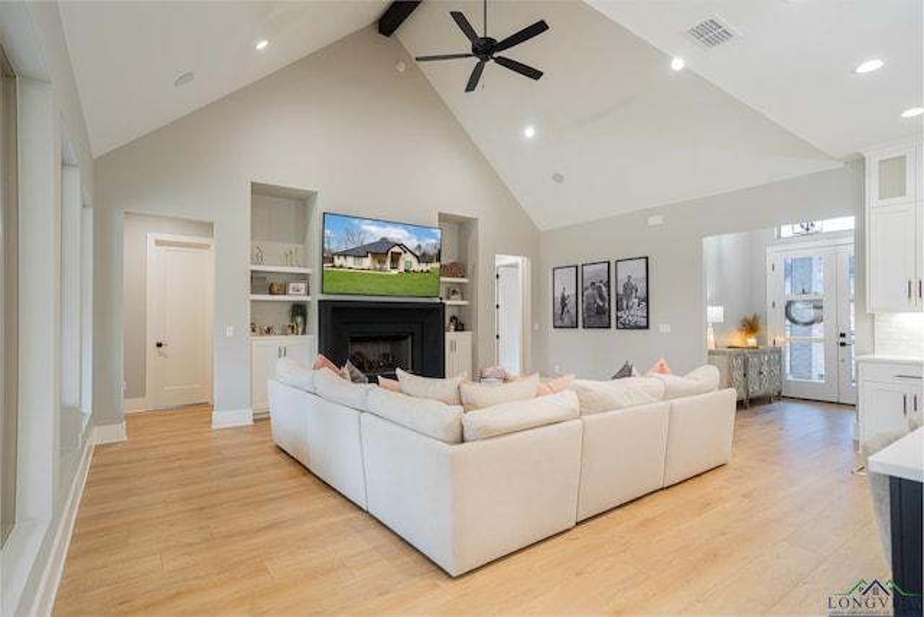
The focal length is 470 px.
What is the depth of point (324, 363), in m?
4.129
